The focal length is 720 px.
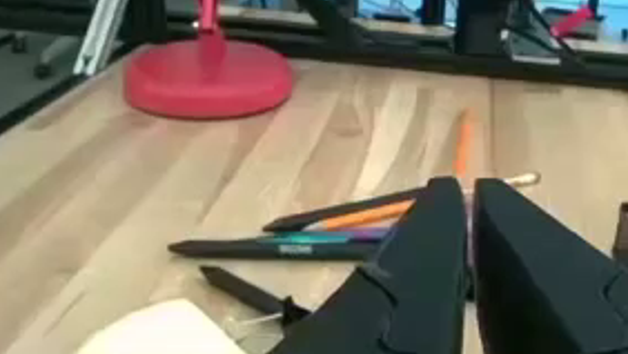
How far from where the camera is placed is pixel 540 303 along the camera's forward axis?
2.87 inches

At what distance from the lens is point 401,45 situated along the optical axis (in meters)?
0.745

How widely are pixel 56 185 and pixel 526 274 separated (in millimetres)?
473

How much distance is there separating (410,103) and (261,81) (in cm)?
13.6

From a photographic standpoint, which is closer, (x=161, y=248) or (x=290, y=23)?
(x=161, y=248)

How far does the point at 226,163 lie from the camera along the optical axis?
21.33 inches

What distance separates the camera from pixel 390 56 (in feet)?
2.440

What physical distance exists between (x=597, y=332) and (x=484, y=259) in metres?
0.029

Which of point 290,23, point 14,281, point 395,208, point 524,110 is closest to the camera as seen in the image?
point 14,281

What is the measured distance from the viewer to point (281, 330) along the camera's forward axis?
15.05 inches

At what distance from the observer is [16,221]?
470 millimetres

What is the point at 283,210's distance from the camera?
0.485 m

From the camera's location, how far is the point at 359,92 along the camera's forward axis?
26.75 inches

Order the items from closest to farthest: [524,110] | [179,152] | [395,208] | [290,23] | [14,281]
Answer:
[14,281], [395,208], [179,152], [524,110], [290,23]

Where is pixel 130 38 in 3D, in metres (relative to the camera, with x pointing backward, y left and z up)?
(-0.770, 0.187, 0.144)

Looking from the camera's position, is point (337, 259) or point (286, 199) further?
point (286, 199)

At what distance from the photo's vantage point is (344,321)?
0.067m

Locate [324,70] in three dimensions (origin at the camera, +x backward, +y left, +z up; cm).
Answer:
(-72.7, -1.1, 10.7)

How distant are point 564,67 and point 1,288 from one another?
54.0 centimetres

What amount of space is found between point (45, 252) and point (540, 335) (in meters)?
0.408

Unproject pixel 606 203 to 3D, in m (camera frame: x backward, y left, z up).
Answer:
(-0.498, -0.208, -0.020)

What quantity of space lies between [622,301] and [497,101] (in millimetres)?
621

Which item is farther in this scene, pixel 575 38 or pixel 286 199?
pixel 575 38
